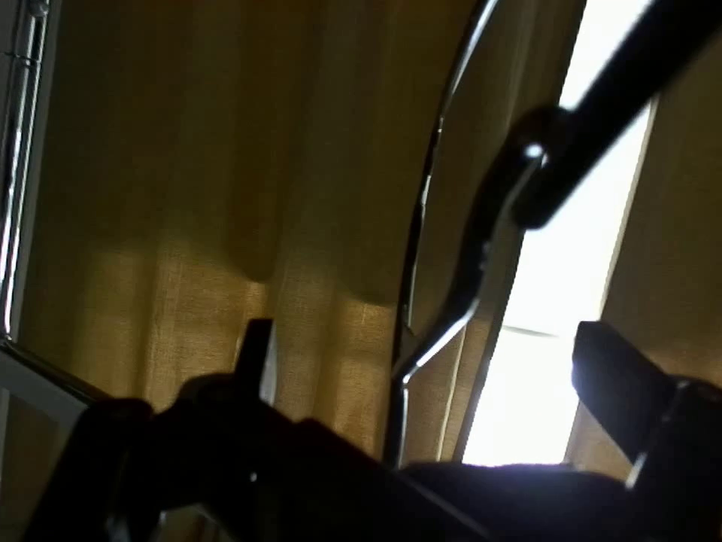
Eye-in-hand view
Find the depth of the spot at pixel [361, 400].
(A) 1.673 m
(B) 0.983 m
Answer: B
Depth of the spot at pixel [519, 400] from the viewer?
(A) 0.648 m
(B) 0.406 m
(C) 1.651 m
(D) 1.034 m
Answer: D
How much distance separates the camera from the spot at pixel [153, 218]?
(A) 0.987 m
(B) 1.683 m
Answer: A
Measure the straight-line distance from the spot at pixel [84, 360] to the spot at pixel [401, 74].
(A) 0.773 m
(B) 0.348 m
(C) 1.153 m
(D) 0.519 m
Answer: A
Estimate how far from the lens the spot at pixel [401, 74] is.
(A) 2.027 m
(B) 0.972 m
Answer: B
